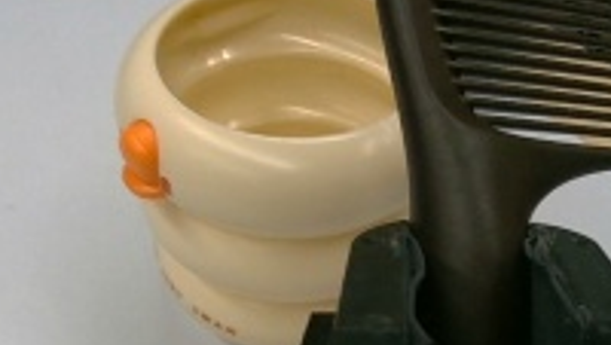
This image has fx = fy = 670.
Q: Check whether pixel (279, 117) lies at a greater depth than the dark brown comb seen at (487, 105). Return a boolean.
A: True
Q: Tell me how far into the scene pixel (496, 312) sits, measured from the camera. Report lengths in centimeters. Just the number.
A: 8.0
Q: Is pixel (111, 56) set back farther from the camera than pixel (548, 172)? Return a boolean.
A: True
